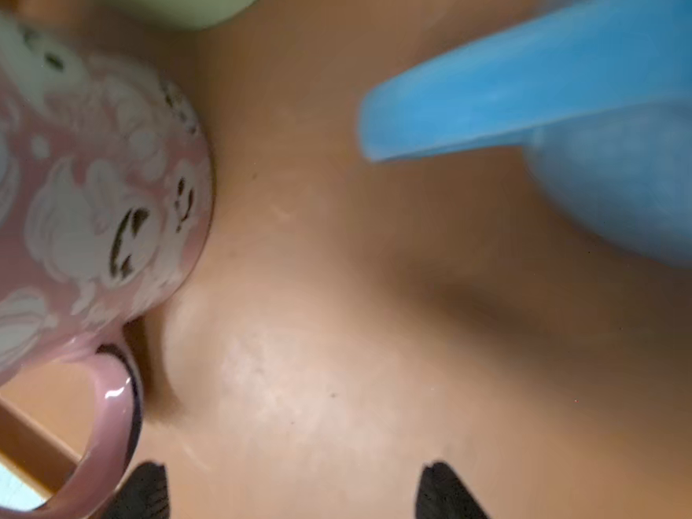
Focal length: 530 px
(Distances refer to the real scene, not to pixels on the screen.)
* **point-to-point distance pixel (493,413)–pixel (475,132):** 10 cm
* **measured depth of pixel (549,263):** 15 cm
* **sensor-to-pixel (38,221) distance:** 9 cm
